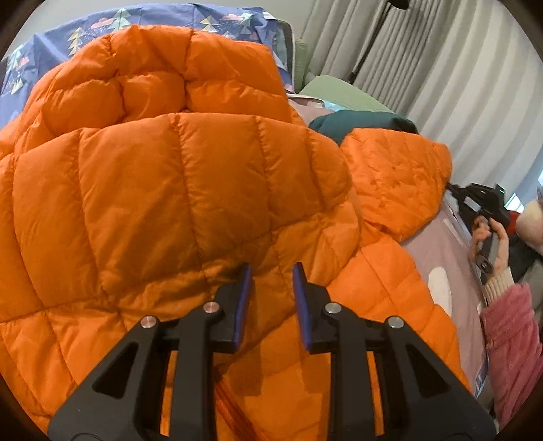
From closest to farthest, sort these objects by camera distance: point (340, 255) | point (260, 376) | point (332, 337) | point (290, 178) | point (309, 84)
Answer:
1. point (332, 337)
2. point (260, 376)
3. point (290, 178)
4. point (340, 255)
5. point (309, 84)

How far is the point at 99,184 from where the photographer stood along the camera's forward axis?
0.240 feet

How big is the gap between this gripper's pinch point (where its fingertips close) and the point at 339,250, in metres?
0.07

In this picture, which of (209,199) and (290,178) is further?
(290,178)

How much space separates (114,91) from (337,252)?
209 mm

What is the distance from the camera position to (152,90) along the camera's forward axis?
100 mm

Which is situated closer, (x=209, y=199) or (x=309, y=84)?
(x=209, y=199)

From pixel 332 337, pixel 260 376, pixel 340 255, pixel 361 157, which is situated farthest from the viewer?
pixel 361 157

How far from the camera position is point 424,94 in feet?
2.18

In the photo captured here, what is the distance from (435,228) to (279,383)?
0.34 metres

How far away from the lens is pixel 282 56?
0.83 m

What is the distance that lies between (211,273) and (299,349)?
79 millimetres

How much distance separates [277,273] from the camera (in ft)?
0.44

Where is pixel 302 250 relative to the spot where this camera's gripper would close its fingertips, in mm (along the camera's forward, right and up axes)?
(18, 24, 11)

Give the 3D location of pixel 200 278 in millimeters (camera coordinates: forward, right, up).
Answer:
(105, -38, -33)

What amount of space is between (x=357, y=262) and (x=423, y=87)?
3.519ft

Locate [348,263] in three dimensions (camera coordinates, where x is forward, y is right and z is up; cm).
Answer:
(17.7, 7.3, -4.2)

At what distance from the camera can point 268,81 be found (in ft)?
0.48

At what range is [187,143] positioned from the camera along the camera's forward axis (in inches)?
3.82

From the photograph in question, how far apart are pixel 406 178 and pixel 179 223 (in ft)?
1.04

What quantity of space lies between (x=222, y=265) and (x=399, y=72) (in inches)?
45.42

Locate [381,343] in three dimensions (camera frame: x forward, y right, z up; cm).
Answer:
(5.8, 4.2, -4.7)

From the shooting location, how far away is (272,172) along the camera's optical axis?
0.13 m

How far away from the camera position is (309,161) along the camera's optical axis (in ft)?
0.51

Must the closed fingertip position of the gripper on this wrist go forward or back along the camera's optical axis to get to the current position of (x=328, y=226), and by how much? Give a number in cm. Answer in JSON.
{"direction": "forward", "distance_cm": 4.1}

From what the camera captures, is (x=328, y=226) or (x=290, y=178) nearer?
(x=290, y=178)

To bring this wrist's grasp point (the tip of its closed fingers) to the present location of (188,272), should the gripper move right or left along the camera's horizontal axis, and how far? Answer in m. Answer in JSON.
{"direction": "left", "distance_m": 0.043}
